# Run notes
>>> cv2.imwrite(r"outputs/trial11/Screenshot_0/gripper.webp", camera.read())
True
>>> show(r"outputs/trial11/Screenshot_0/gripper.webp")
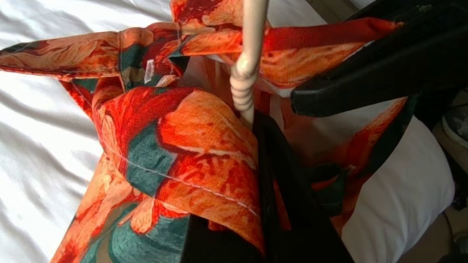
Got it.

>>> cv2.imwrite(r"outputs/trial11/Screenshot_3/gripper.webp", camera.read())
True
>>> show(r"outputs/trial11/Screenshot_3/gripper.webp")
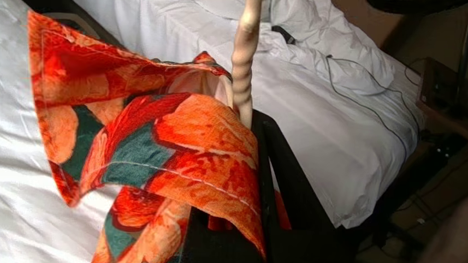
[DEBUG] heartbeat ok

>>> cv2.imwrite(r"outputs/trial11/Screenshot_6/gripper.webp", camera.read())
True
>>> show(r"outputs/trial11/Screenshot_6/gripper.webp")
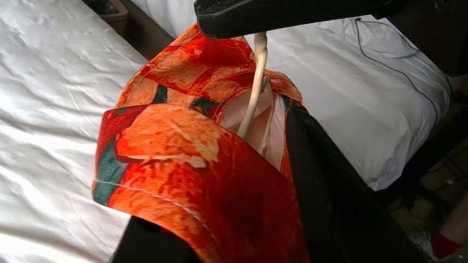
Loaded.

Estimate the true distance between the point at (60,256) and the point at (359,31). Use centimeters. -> About 114.2 cm
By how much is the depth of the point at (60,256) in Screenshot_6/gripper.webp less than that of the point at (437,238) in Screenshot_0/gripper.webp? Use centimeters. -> 72.8 cm
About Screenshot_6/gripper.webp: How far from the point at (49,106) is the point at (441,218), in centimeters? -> About 165.3 cm
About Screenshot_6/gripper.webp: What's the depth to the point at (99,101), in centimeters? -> About 60.4 cm
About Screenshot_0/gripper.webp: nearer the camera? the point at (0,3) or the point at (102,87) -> The point at (102,87)
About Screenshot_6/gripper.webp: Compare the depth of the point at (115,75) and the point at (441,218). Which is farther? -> The point at (441,218)
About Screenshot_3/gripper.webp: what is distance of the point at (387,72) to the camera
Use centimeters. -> About 135.1 cm
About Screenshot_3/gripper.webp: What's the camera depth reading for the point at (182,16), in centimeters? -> About 118.4 cm
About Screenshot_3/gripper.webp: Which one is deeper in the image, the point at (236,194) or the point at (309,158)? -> The point at (309,158)
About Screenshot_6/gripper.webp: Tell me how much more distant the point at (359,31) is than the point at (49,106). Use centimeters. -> About 66.9 cm
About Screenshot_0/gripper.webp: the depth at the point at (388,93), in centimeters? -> About 11.0 cm
